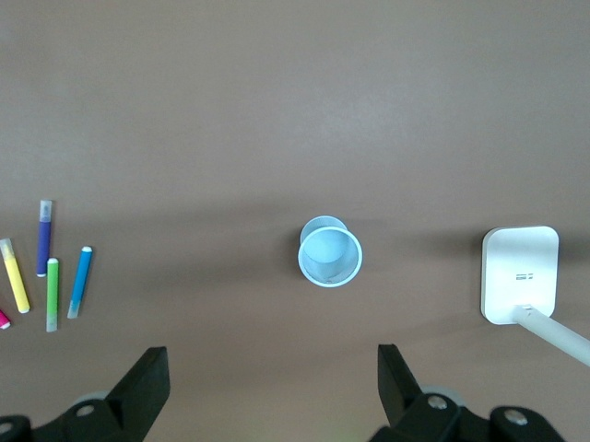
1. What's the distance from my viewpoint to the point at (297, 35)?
Around 54.2 cm.
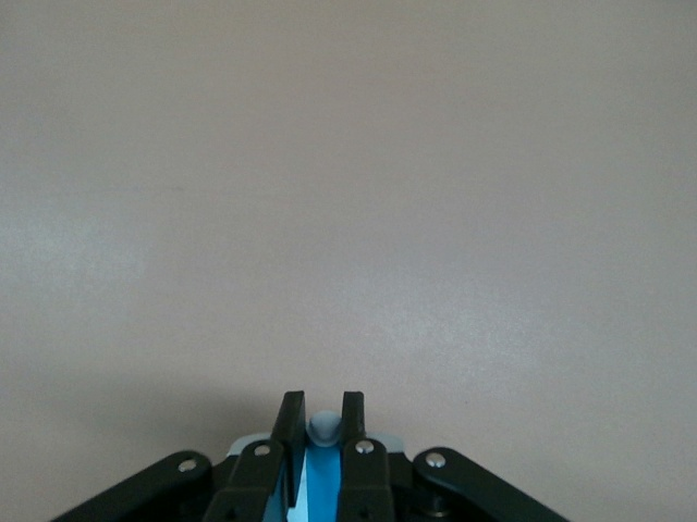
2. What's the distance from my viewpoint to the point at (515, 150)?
Around 35.1 cm.
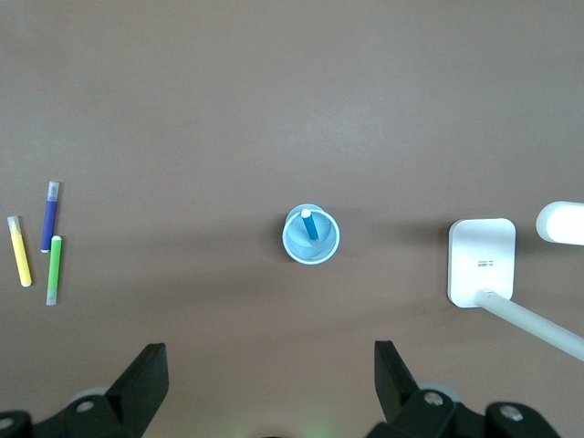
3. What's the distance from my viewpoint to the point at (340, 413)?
Around 70.2 cm.
